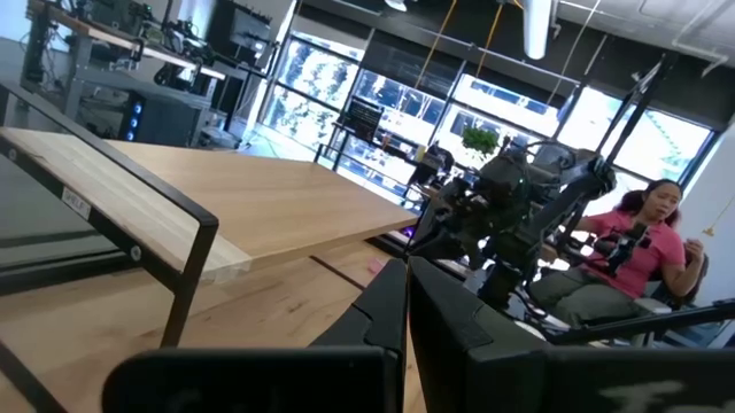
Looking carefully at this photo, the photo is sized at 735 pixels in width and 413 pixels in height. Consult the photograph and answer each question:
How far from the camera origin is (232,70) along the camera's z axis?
3.782m

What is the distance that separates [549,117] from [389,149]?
1.697 meters

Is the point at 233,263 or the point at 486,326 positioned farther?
the point at 233,263

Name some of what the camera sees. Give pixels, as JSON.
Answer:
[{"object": "person", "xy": [655, 248]}]

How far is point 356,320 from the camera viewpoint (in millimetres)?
68

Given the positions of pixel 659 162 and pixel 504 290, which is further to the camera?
pixel 659 162

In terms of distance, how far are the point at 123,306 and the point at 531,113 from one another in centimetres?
408.1

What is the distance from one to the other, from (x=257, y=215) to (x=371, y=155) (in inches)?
161.85

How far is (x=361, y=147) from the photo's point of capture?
14.383 feet

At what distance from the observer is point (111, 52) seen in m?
2.954

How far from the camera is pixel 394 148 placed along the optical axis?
167.30 inches

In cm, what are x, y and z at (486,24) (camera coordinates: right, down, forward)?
(119.3, -192.6, 382.9)

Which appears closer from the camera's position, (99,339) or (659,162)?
(99,339)

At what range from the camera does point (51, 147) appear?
0.251 m

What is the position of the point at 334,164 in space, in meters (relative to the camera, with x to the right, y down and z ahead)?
(-0.440, -0.554, 4.511)

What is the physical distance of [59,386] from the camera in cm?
25.7

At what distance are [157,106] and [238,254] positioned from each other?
3310 mm

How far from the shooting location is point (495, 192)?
56.7 centimetres
